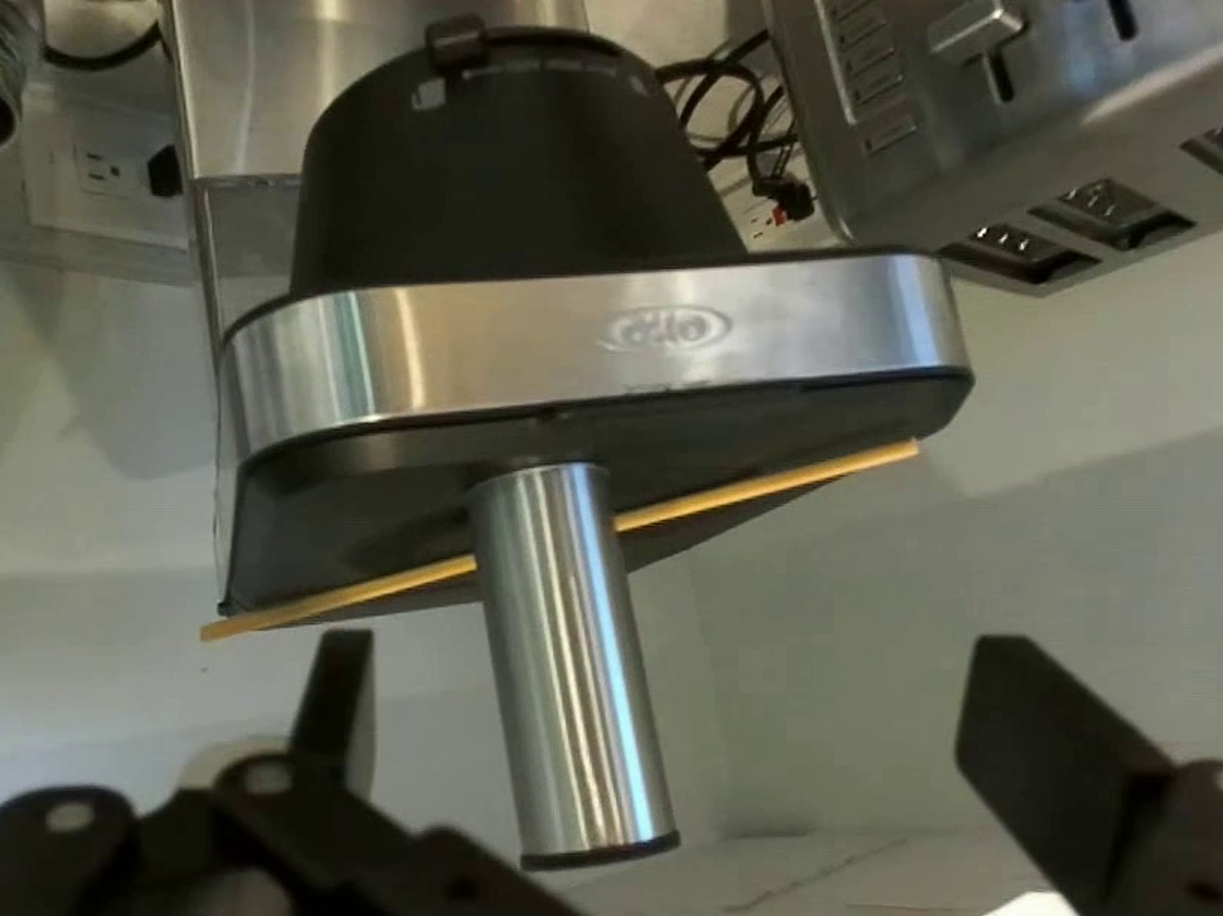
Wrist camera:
| the wooden stick at (766,486) camera range (cm) | 27.0 |
| line length the toaster at (1110,105) to the wooden stick at (766,486) (cm) | 30.0 |
| length estimate for the shiny steel cylinder at (576,674) (cm) | 8.0 |
| width (the shiny steel cylinder at (576,674)) (cm) | 3.1 |
| the toaster at (1110,105) distance to camera (cm) | 44.1 |
